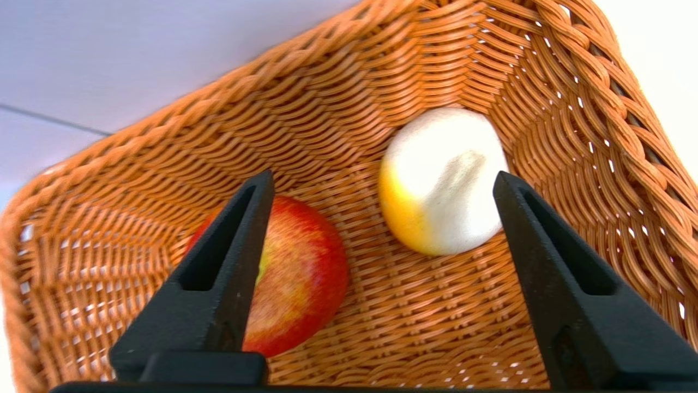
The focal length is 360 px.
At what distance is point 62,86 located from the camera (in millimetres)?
142

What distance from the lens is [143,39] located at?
0.13 metres

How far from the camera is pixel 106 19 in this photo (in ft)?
0.40

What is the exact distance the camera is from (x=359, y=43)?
0.15 meters

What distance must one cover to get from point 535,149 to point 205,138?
0.16 meters

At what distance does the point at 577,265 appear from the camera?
84 mm

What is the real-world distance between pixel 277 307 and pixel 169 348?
0.09 m

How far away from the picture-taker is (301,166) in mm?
212

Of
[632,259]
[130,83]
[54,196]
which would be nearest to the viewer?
[632,259]

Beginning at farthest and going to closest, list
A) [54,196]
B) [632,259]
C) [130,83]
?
1. [54,196]
2. [130,83]
3. [632,259]

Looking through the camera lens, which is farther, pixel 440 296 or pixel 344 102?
pixel 440 296

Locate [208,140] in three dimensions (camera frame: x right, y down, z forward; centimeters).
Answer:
(-7.2, -2.9, 17.6)

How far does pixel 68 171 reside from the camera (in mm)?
179

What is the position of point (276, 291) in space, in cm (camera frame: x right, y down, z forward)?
(-3.2, 3.9, 15.0)

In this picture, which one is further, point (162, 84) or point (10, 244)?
point (10, 244)

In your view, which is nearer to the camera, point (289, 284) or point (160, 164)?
point (289, 284)

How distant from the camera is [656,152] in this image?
0.11 m

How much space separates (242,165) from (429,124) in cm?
10.5

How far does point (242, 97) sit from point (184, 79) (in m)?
0.03

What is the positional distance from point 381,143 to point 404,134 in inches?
1.29

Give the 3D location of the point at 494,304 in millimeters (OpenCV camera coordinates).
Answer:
(77, 57, 191)

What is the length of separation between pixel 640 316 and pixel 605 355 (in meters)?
0.01

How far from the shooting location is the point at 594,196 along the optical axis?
138 mm
